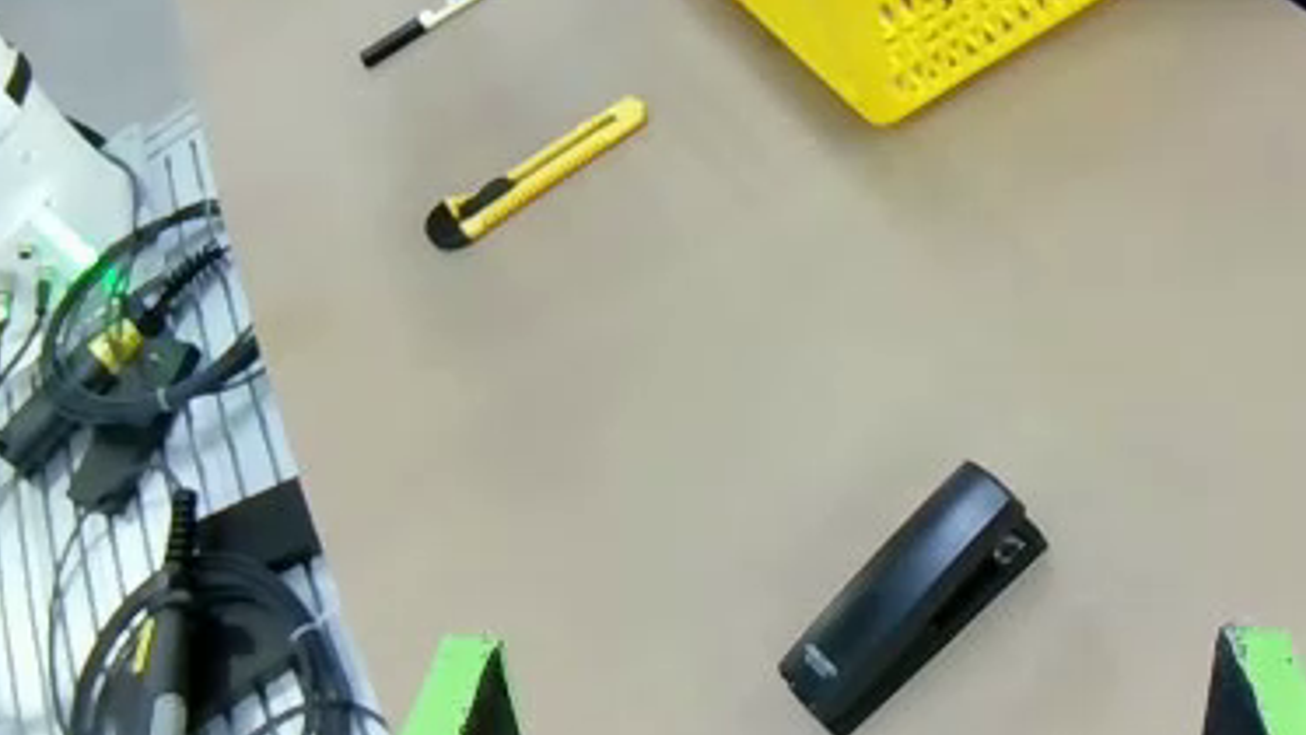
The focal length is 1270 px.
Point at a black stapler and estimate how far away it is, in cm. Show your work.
Pixel: (971, 540)
Endpoints: (806, 703), (1012, 498)
Apparent size = √((1012 - 806)² + (703 - 498)²) = 291 px
Actual size ≈ 11.2 cm
Depth = focal length × actual size / apparent size = 1270 × 11.2 / 291 = 48.9 cm
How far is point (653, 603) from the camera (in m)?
0.538
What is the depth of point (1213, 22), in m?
0.683
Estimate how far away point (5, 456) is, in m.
0.846
